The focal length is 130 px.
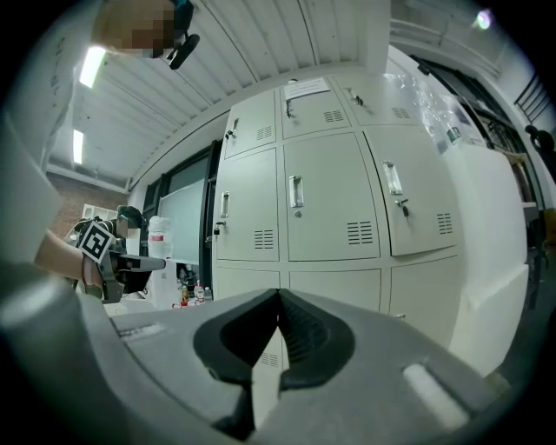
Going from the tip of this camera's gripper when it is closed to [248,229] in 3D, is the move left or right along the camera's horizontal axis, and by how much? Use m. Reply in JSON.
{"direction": "left", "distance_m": 0.101}

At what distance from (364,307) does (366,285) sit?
0.213 feet

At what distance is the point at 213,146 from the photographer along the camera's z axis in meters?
1.694

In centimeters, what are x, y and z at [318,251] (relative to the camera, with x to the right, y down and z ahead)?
(11.2, 7.9, 36.2)

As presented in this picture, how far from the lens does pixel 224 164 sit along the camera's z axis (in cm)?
54.9

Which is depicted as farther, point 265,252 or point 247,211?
point 247,211

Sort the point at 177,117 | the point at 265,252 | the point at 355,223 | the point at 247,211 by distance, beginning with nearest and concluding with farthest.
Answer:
the point at 355,223, the point at 265,252, the point at 247,211, the point at 177,117

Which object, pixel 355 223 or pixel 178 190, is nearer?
pixel 355 223

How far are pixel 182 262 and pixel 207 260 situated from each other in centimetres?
62.3

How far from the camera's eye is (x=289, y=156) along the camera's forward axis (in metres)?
0.439

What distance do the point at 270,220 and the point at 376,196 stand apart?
0.332 m

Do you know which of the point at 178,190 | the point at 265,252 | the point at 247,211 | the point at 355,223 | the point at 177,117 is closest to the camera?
the point at 355,223

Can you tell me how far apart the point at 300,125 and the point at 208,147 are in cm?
207.0

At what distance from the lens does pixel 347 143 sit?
1.227ft

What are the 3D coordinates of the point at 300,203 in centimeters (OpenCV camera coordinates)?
(6.5, -6.2, 40.1)

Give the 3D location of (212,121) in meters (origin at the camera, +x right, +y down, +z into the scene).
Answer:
(-0.928, -1.430, 1.444)

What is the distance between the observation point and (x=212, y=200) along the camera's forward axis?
1.580 meters

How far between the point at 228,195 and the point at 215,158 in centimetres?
165.1

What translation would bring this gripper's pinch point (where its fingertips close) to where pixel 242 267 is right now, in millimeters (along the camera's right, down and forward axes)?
(-119, 98, 330)

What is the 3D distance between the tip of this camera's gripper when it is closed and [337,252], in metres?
0.293

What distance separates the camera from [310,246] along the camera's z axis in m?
0.372

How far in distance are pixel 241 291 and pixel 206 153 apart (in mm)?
2333

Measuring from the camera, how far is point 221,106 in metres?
1.343

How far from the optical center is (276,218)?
421mm

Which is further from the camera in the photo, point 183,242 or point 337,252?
point 183,242

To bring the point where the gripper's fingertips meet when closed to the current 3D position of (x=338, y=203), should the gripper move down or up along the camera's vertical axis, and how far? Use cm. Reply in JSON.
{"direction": "up", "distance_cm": 11.1}

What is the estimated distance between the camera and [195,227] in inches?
64.96
